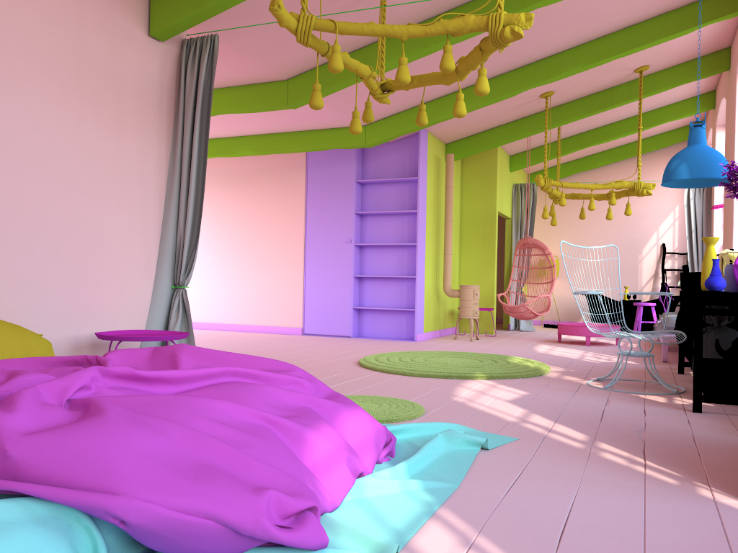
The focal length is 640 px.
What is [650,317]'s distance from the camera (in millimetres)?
11684

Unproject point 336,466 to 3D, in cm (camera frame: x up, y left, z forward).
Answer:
(-67, 12, 234)

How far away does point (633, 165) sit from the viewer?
42.7ft

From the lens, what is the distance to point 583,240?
13.4 meters

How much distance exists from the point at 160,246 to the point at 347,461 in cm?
316

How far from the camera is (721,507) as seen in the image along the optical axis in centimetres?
241

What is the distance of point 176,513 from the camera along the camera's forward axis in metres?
1.65

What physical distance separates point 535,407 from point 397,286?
524 centimetres

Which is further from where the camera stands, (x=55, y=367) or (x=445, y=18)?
(x=445, y=18)

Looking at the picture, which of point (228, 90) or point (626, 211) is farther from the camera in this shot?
point (626, 211)

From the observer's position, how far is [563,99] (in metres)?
9.26

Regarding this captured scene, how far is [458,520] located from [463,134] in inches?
329

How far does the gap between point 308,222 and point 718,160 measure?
6009 millimetres

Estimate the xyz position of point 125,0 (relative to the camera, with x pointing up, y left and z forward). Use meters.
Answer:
(2.06, 1.76, 4.63)

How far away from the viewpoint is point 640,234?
42.5ft

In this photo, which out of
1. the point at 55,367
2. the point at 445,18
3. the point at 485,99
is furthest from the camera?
the point at 485,99

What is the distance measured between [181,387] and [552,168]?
40.1 feet

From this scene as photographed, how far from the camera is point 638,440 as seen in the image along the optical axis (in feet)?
11.3

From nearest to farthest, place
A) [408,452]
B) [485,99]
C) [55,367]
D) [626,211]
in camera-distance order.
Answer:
[55,367] → [408,452] → [485,99] → [626,211]

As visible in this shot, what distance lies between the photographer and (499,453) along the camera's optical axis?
10.3 ft

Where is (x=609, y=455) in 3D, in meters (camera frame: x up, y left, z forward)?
(-0.84, -1.18, 3.13)

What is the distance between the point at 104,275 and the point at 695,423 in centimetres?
402

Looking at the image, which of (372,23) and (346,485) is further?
(372,23)
